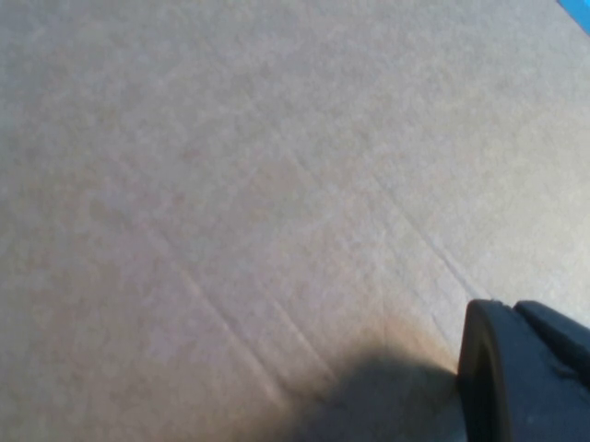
<question>quick q: the surface at (406, 122) farther from cam than the surface at (51, 20)? Yes or no?</question>
<answer>Yes</answer>
<question>So how far away from us is the surface at (217, 58) in this picture? In cm, please.</question>
<answer>Roughly 13.6 cm</answer>
<question>From the camera, how far is the surface at (337, 251)? In cm, please.</question>
<answer>Roughly 12.4 cm</answer>
<question>Please tell me the depth of the surface at (377, 120) as seen from the camera. In cm, please.</question>
<answer>Roughly 15.2 cm</answer>
<question>How much distance lies between the surface at (484, 170) and the surface at (22, 259), point to point? In cm, please.</question>
<answer>Roughly 12.2 cm</answer>
<question>how far apart the surface at (377, 120) and the surface at (51, 20)
In cm, please.</question>
<answer>Roughly 8.2 cm</answer>
<question>What's the z-distance of the surface at (22, 259) from the camera? In cm, please.</question>
<answer>Roughly 9.5 cm</answer>
